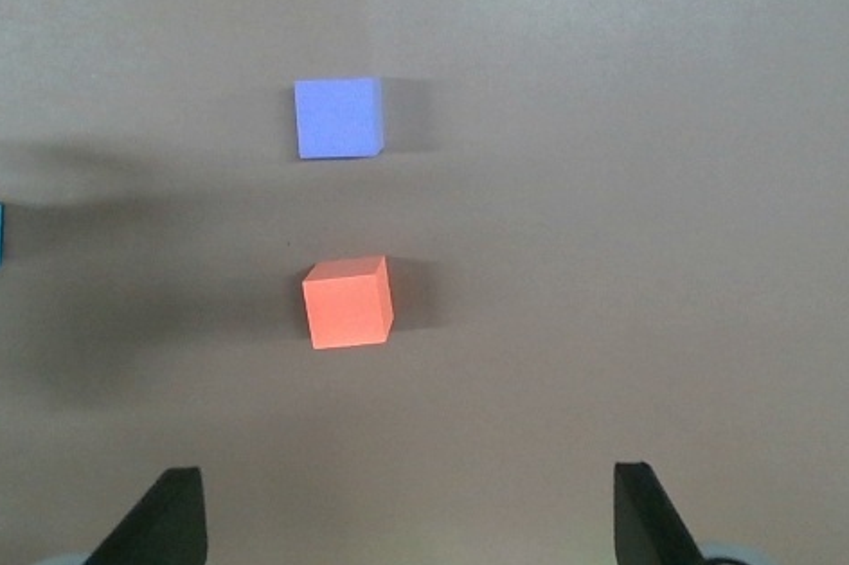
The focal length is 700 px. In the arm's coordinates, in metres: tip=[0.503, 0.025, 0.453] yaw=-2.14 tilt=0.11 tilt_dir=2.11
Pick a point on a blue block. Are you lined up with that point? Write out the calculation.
Blue block: pixel (337, 110)
Spot straight below the gripper: (464, 178)
Gap right in the image ≈ -0.096 m
Gap up in the image ≈ 0.062 m
Image right, in the arm's axes = (cos(yaw), sin(yaw)) = (cos(-2.14), sin(-2.14)) = (-0.539, -0.842)
Image up, in the arm's axes = (-sin(yaw), cos(yaw)) = (0.842, -0.539)
Move = gap right × image right + gap up × image up = -0.096 × (-0.539, -0.842) + 0.062 × (0.842, -0.539) = (0.104, 0.047) m
New position = tip + move = (0.503, 0.025) + (0.104, 0.047) = (0.607, 0.072) m
Distance to move = √(0.104² + 0.047²) = 0.114 m
Lined up (within 0.02 m)? 0.114 ≥ 0.02, so no
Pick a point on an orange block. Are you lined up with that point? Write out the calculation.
Orange block: pixel (346, 292)
Spot straight below the gripper: (464, 178)
Gap right in the image ≈ -0.095 m
Gap up in the image ≈ -0.085 m
Image right, in the arm's axes = (cos(yaw), sin(yaw)) = (cos(-2.14), sin(-2.14)) = (-0.539, -0.842)
Image up, in the arm's axes = (-sin(yaw), cos(yaw)) = (0.842, -0.539)
Move = gap right × image right + gap up × image up = -0.095 × (-0.539, -0.842) + (-0.085) × (0.842, -0.539) = (-0.020, 0.126) m
New position = tip + move = (0.503, 0.025) + (-0.020, 0.126) = (0.483, 0.151) m
Distance to move = √((-0.020)² + 0.126²) = 0.128 m
Lined up (within 0.02 m)? 0.128 ≥ 0.02, so no
